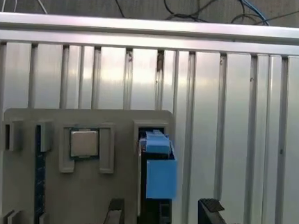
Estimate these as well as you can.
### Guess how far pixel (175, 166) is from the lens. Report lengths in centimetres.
~19 cm

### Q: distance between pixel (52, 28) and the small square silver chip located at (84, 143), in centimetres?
~15 cm

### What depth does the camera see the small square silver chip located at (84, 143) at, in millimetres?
~328 mm

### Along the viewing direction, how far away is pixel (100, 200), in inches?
~13 in

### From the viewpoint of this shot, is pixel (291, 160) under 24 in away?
yes

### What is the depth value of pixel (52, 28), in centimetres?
~35 cm

